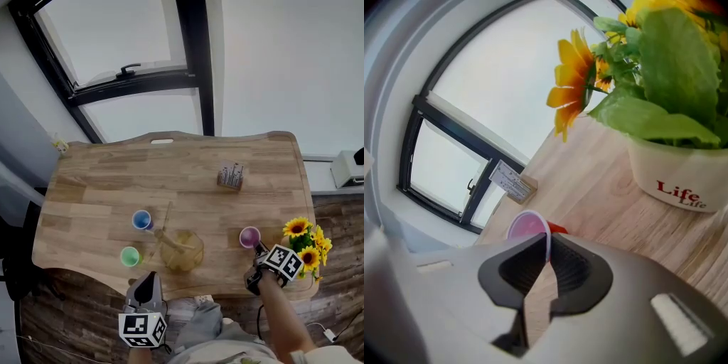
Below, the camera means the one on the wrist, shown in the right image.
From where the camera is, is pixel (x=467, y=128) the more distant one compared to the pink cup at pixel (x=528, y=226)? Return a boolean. true
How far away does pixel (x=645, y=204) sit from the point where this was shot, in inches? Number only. 3.9
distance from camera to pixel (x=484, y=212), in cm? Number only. 104.3
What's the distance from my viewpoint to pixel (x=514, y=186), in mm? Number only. 355
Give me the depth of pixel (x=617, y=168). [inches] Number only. 6.0
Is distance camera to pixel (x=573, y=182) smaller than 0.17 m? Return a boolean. false
